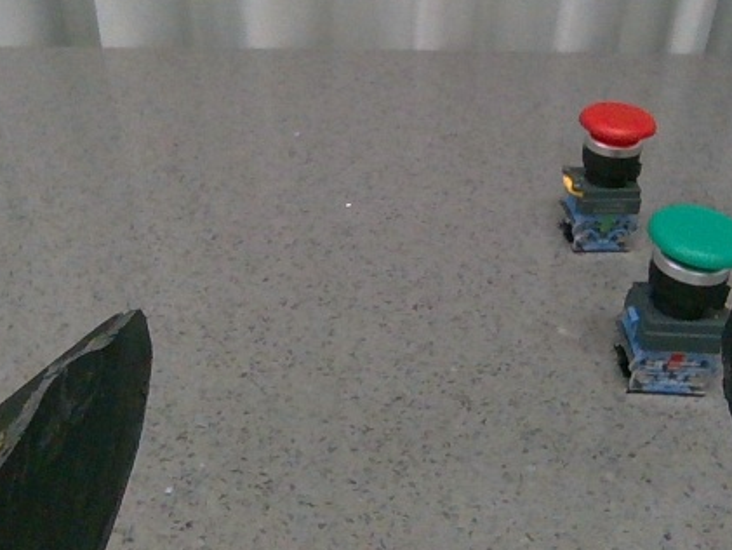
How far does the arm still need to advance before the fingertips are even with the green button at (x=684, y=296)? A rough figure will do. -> Approximately 13 centimetres
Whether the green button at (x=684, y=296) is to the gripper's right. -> Yes
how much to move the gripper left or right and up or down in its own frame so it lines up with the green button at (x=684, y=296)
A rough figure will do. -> 12 centimetres right; 10 centimetres down
